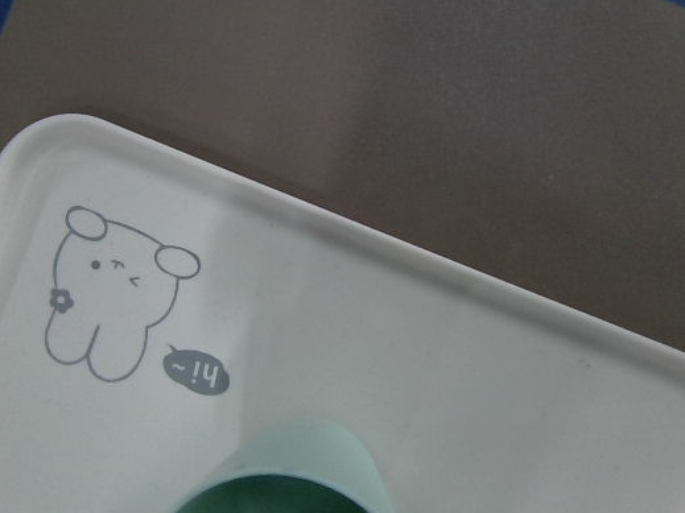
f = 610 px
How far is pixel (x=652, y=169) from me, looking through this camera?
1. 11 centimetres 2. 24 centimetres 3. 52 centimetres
2
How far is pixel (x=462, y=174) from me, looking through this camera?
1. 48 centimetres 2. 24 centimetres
2
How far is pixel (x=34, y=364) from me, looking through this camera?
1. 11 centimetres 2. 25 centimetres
2
